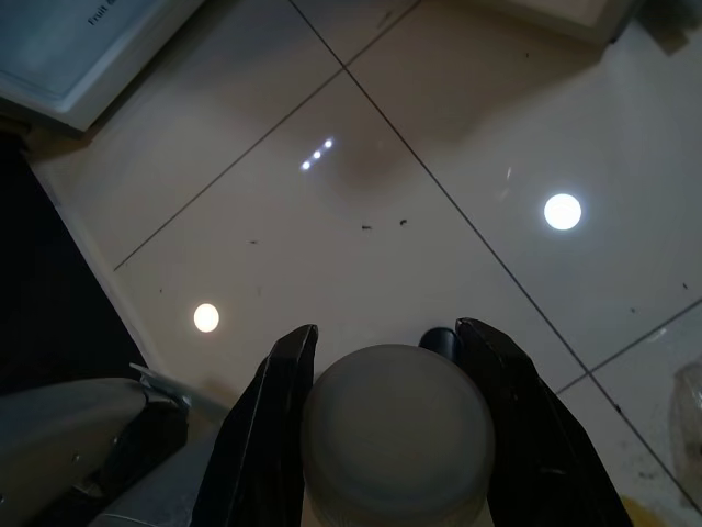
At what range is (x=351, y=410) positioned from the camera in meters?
0.079

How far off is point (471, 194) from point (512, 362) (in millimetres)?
550

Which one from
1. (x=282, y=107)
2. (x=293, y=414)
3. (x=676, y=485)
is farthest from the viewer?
(x=282, y=107)

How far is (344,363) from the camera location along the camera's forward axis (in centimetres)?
8.8

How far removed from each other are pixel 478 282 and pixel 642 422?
248 millimetres

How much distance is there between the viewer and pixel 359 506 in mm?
69

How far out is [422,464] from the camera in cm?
7.1

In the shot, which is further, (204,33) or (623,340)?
(204,33)

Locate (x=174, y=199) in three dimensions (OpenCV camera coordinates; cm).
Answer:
(-29.7, -9.6, 75.0)

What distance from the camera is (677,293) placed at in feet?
1.737

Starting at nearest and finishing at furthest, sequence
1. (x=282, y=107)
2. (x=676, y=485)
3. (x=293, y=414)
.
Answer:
(x=293, y=414) → (x=676, y=485) → (x=282, y=107)

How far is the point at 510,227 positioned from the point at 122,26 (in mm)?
656

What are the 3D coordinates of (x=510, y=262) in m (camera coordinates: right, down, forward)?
(0.210, 0.009, 0.585)

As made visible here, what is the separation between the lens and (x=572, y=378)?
0.554 metres

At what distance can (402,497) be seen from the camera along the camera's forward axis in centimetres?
6.9

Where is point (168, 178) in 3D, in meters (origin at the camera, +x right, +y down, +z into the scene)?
(-0.312, -0.133, 0.760)

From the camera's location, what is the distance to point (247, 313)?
681mm

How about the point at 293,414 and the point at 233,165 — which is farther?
the point at 233,165

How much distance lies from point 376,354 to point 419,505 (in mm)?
29

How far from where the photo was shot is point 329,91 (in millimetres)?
684

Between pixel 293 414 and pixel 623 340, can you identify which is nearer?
pixel 293 414

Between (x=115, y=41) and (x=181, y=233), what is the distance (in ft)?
1.040

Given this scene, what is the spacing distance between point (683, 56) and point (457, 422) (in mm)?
662
